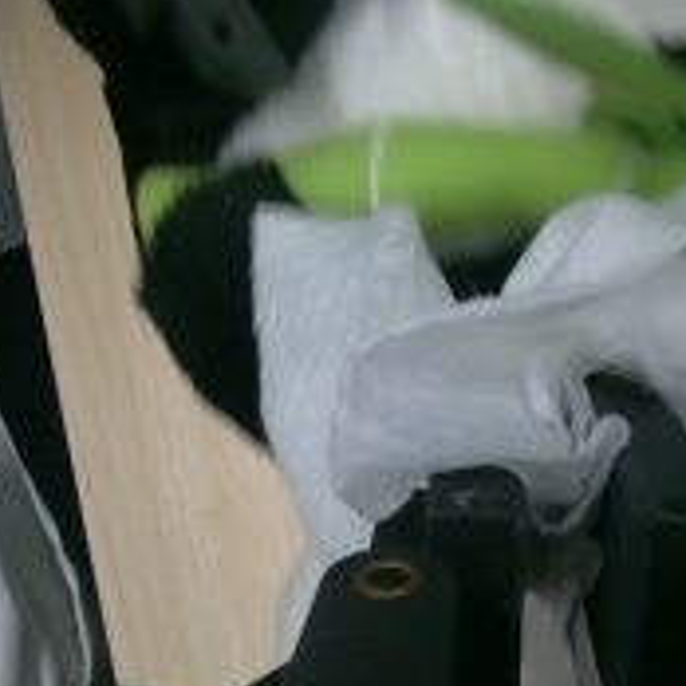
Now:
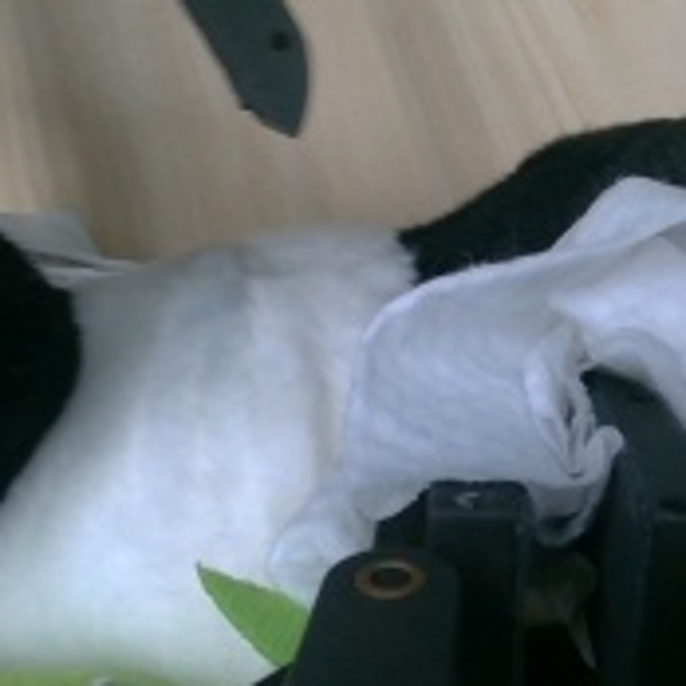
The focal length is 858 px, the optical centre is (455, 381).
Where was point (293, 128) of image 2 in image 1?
moved
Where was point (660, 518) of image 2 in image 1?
on the gripper
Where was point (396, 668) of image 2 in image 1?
on the gripper
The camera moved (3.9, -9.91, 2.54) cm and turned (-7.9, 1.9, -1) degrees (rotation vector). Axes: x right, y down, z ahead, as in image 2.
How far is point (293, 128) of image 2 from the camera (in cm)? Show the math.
Same point in image 1: it moved, so can't triangulate
Depth ≈ 11.2 cm
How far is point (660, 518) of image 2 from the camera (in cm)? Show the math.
Same point in image 1: it moves with the camera, so can't triangulate
Depth ≈ 7.3 cm
